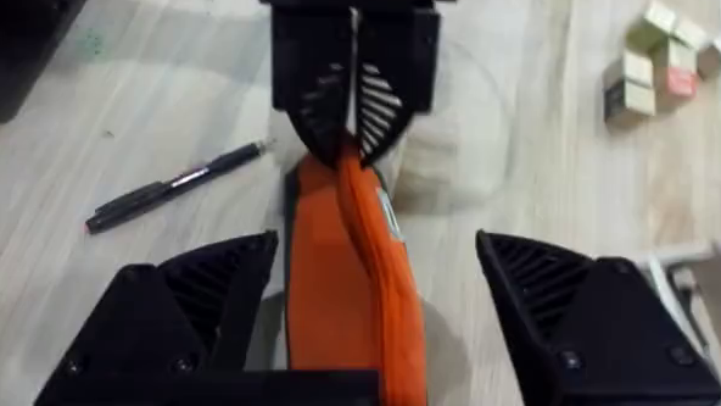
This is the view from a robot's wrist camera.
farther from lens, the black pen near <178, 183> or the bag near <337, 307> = the black pen
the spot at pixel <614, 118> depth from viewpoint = 0.411 m
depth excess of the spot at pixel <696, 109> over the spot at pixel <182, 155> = 0.097 m
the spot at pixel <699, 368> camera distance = 0.101 m
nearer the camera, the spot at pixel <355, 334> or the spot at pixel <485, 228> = the spot at pixel <355, 334>
